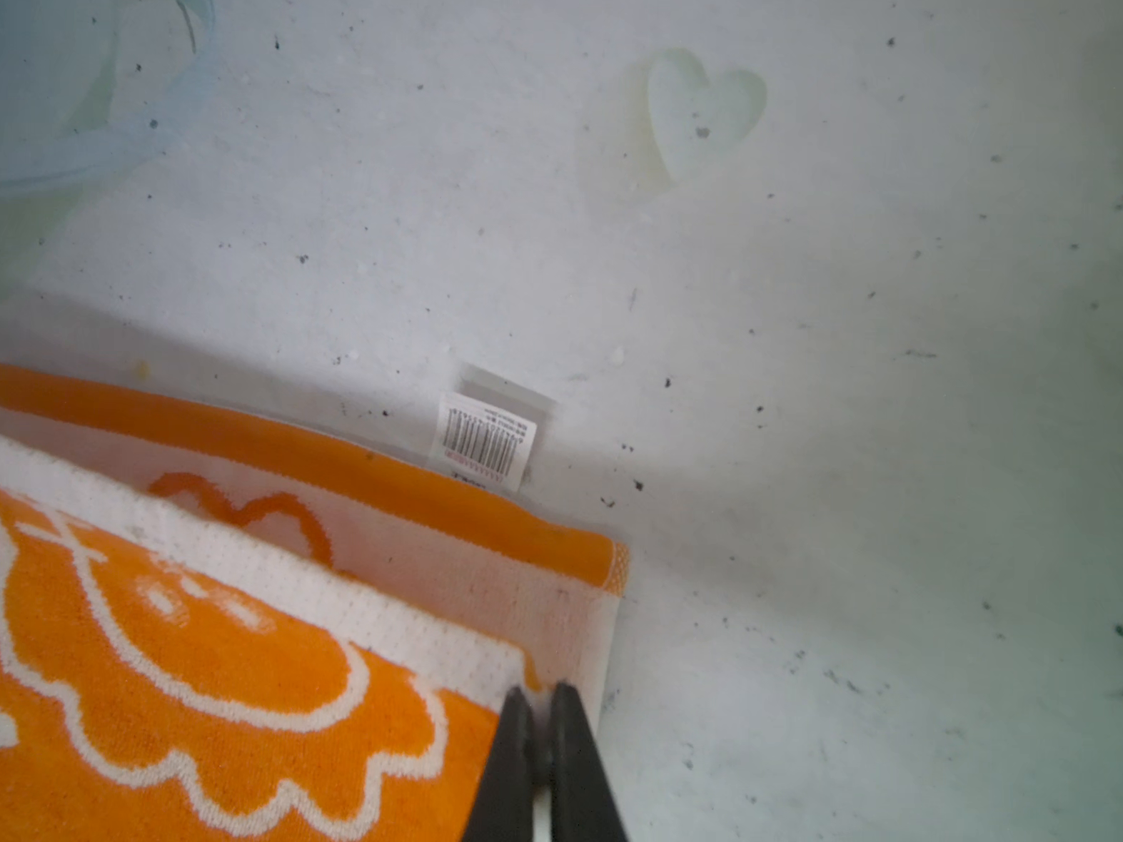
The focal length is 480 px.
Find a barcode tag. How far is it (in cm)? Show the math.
Location: (482, 442)
Edges: (437, 428), (526, 460)
Apparent size = √((526 − 437)² + (460 − 428)²) = 95 px
Physical size ≈ 2.9 cm
Distance from the camera = focal length × physical size / apparent size = 480 × 2.9 / 95 = 14.7 cm
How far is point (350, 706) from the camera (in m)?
0.140
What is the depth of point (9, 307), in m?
0.173
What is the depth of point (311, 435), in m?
0.154
